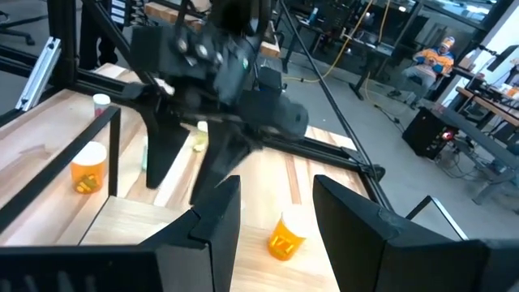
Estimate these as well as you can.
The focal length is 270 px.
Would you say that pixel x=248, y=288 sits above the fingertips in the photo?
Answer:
No.
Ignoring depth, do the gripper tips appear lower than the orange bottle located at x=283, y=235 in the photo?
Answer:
No.
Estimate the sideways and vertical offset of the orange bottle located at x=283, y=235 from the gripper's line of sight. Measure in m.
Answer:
Right: 0.022 meters, down: 0.167 meters.
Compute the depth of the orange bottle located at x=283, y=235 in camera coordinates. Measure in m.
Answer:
Around 0.330 meters.
